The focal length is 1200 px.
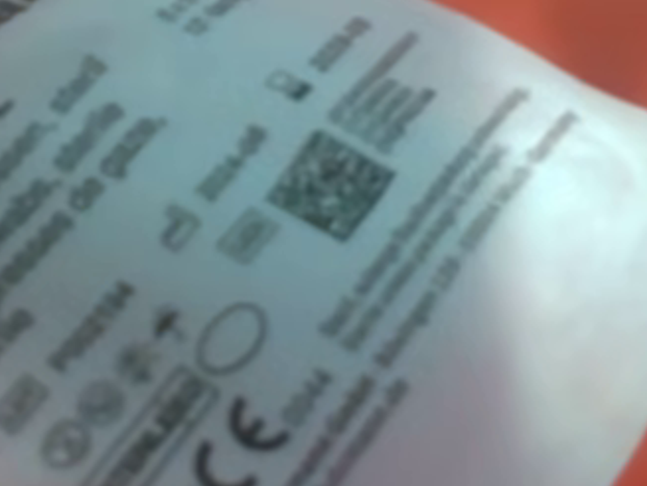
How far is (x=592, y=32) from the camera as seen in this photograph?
0.476ft

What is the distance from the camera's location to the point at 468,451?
0.095 m

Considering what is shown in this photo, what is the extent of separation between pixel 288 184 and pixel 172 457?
2.6 centimetres

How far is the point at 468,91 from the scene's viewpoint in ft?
0.363

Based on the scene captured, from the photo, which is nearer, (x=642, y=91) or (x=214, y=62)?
(x=214, y=62)

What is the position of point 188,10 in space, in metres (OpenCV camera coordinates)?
(-0.013, -0.022, 0.113)

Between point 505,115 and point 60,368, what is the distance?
4.5cm

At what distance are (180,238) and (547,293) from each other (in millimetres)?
31

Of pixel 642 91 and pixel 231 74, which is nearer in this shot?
pixel 231 74

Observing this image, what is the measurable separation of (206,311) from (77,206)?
15mm

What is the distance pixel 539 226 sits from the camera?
4.13 inches

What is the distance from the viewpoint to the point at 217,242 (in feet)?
0.328

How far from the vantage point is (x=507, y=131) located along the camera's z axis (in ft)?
0.357

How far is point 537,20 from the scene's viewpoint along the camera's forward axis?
14.6 cm

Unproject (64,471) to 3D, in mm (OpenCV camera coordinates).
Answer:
(-19, 17, 91)

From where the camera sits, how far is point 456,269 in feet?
0.331

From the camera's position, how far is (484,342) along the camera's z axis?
99 millimetres

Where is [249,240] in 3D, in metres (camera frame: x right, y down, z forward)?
(-0.006, 0.000, 0.100)
